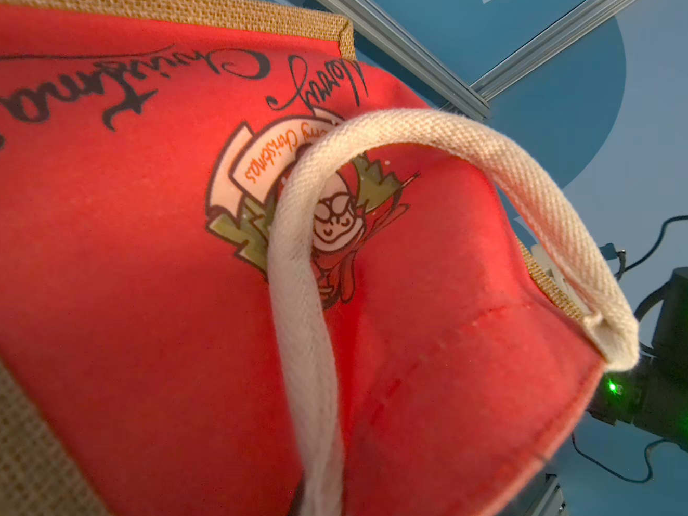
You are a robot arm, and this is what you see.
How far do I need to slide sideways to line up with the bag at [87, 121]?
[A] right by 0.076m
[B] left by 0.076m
[B]
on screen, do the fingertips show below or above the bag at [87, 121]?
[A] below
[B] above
[A]
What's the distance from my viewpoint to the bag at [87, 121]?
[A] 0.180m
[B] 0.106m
[B]
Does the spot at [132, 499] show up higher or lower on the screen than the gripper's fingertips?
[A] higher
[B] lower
[B]
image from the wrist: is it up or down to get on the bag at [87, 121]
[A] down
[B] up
[B]
